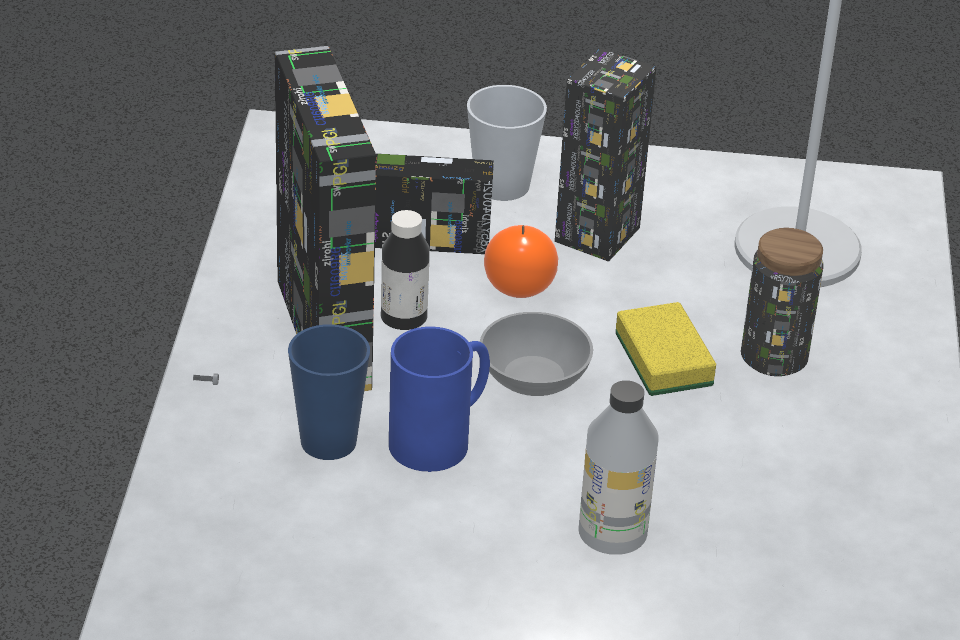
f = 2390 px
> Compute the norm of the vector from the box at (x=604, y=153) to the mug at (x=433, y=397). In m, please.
~0.39 m
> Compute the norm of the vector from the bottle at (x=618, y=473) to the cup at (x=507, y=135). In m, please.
~0.55 m
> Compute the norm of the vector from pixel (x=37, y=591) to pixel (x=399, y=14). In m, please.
~1.57 m
